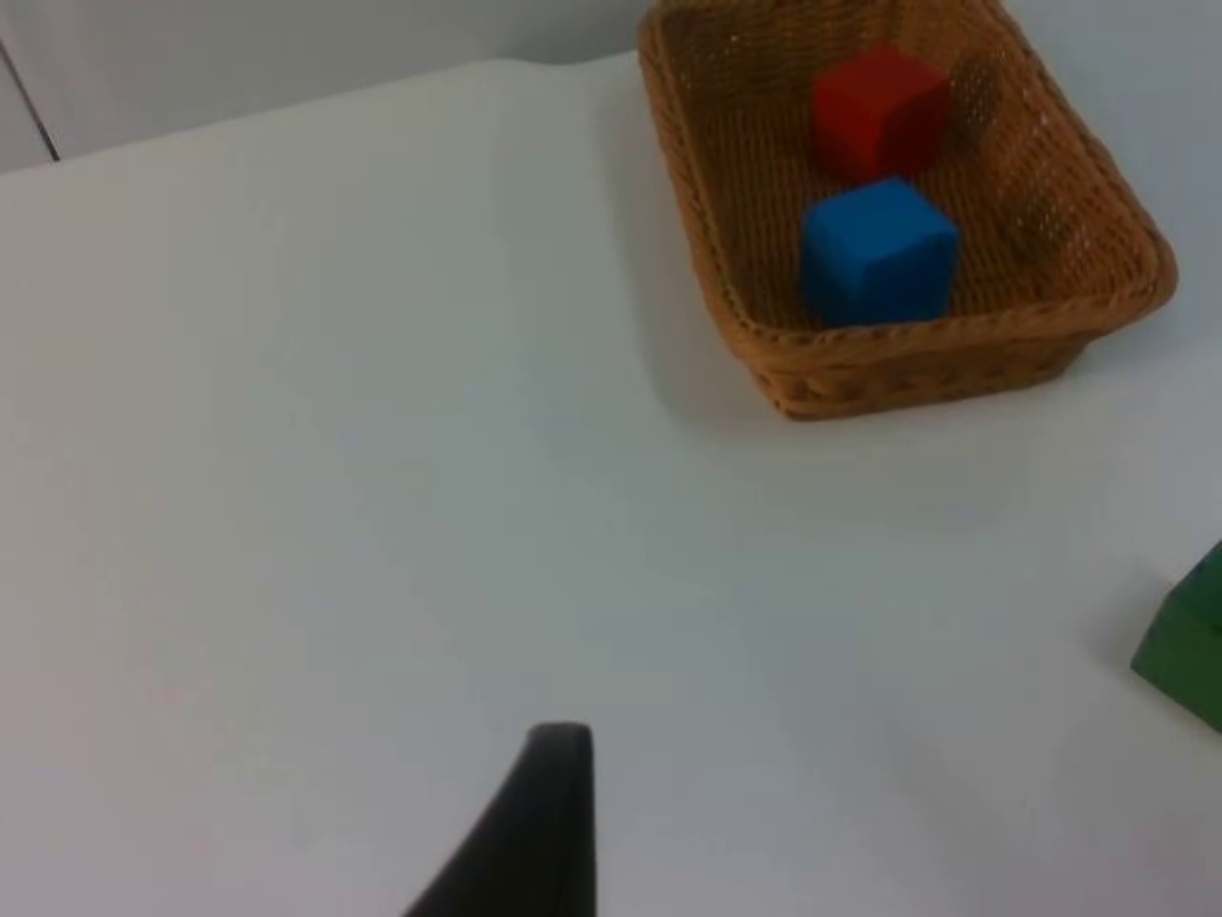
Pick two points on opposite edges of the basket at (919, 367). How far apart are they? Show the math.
True size ≈ 19.9 cm
Opposite edges: (683, 223), (1102, 147)
Size in pixels = √((1102 − 683)² + (223 − 147)²) = 426 px
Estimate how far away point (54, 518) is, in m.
0.51
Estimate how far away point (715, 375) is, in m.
0.55
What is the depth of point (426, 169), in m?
0.67
